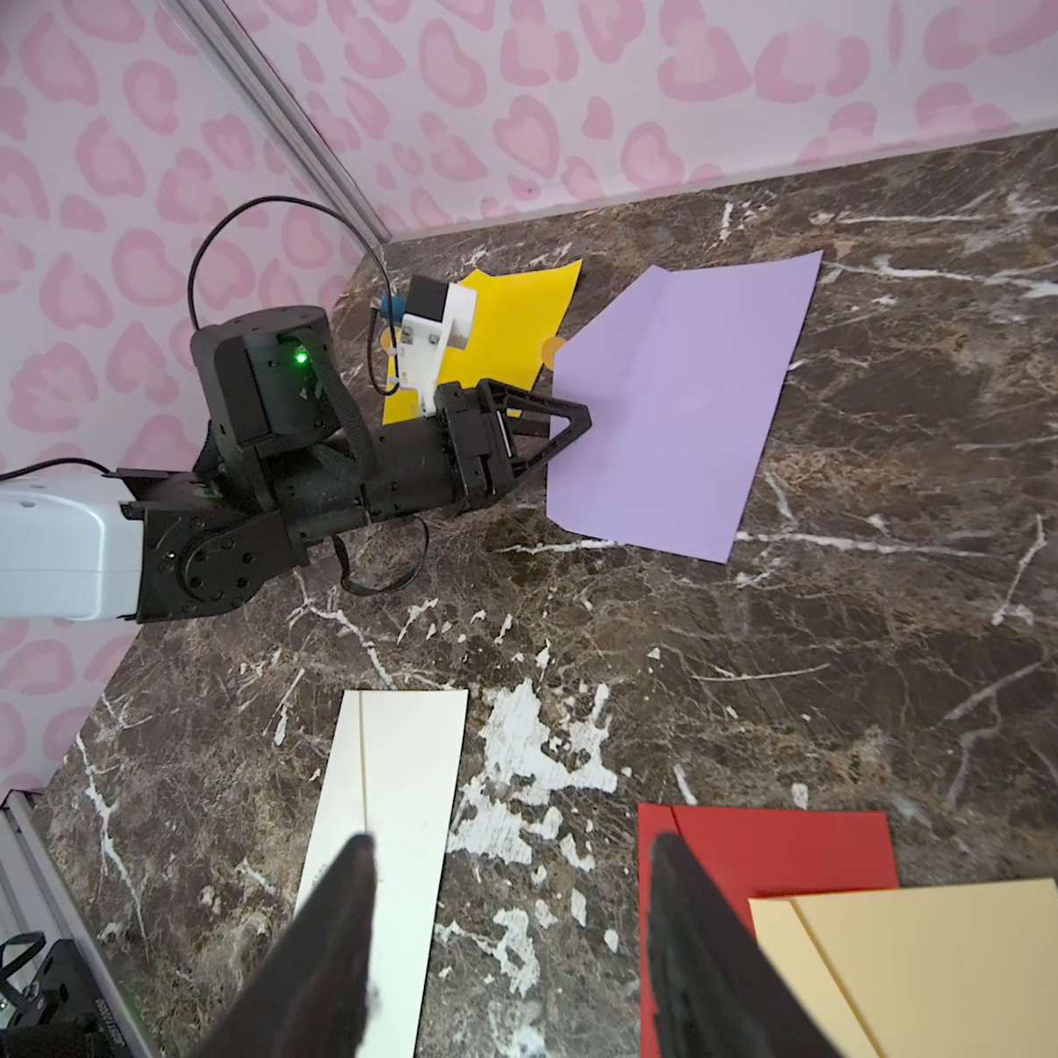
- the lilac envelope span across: 6.0 inches.
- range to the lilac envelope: 16.8 inches.
